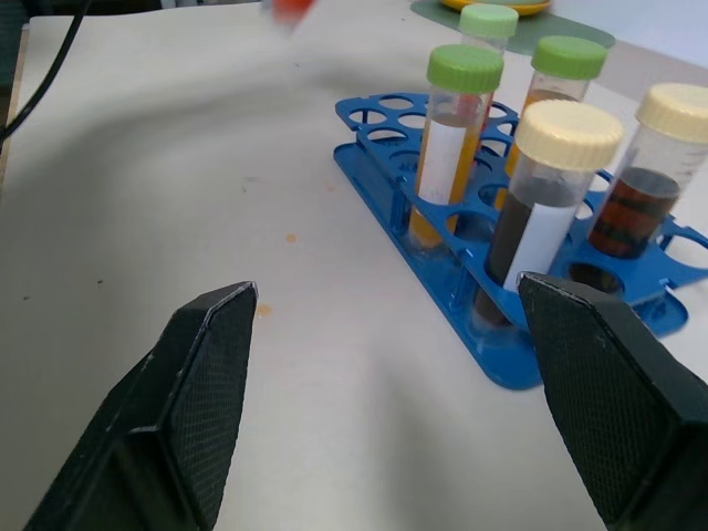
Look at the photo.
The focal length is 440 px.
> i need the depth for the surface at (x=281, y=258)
Somewhere near 26.8 centimetres.
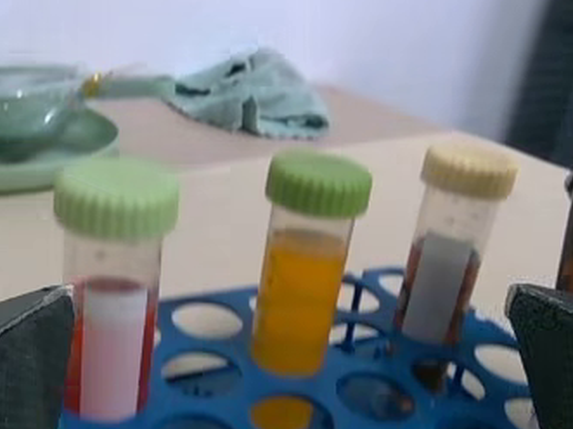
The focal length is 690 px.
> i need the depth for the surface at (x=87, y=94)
Somewhere near 49.8 centimetres.
